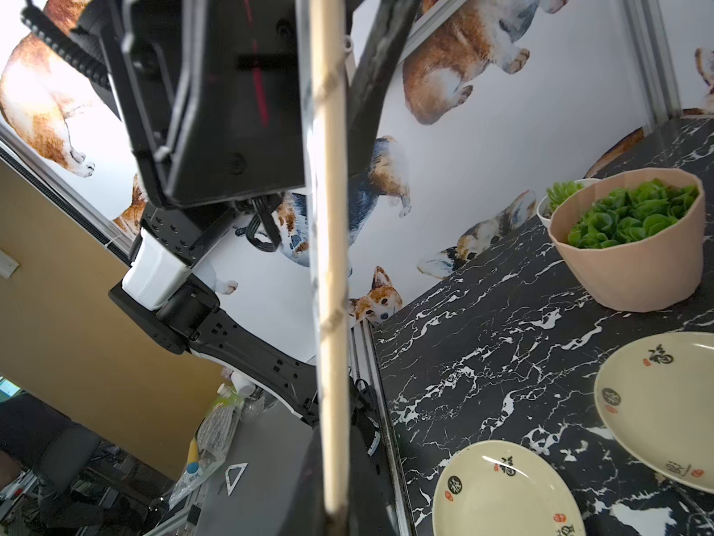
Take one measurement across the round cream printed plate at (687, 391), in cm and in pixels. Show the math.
Physical size ≈ 14.4 cm
Edge pixels: (687, 332), (687, 485)
Size in the image = 485 - 332 = 153 px
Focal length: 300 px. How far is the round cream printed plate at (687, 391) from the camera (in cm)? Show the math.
Distance = focal length · physical size / size in the image = 300 · 14.4 / 153 = 28.2 cm
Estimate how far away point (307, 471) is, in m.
0.065
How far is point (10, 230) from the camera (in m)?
0.753
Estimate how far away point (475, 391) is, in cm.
44.6
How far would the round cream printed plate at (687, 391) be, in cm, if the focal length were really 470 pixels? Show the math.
Distance = focal length · physical size / size in the image = 470 · 14.4 / 153 = 44.2 cm
